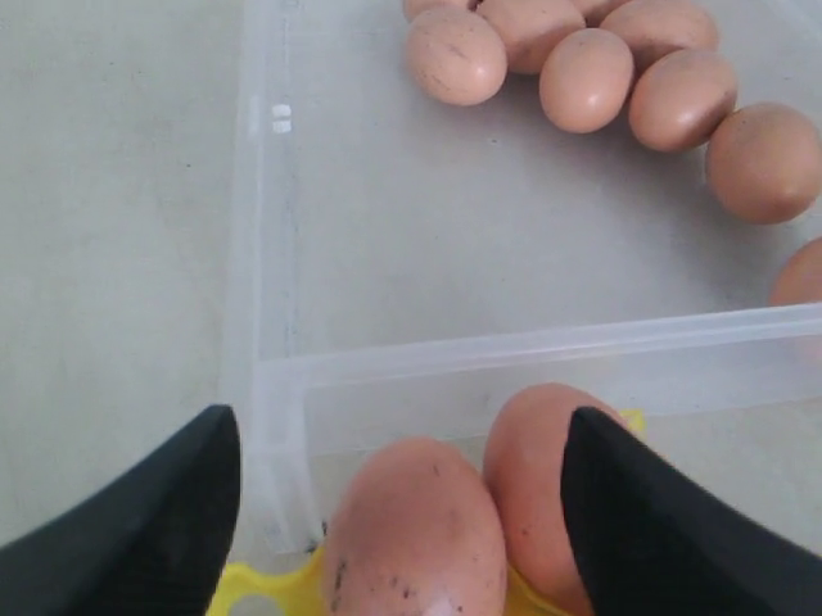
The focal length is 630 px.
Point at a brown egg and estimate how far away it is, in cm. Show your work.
Pixel: (763, 159)
Edge pixels: (763, 103), (763, 223)
Size in the image = 223 − 103 = 120 px
Real size ≈ 5.0 cm
Distance = focal length × real size ÷ size in the image = 630 × 5.0 ÷ 120 = 26.2 cm
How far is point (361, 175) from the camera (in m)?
0.307
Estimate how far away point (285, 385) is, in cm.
16.4
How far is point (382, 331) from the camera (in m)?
0.249
